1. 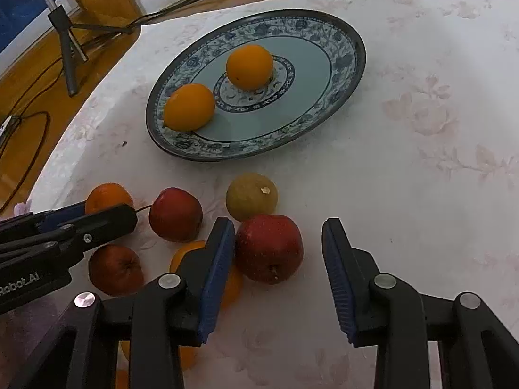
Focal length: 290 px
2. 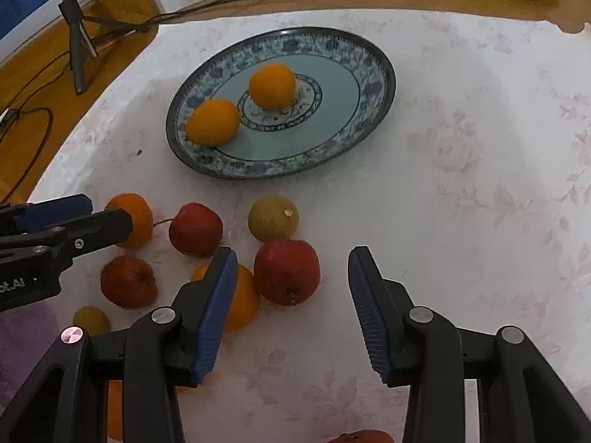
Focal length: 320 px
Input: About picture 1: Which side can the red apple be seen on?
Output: left
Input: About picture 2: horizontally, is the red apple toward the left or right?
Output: left
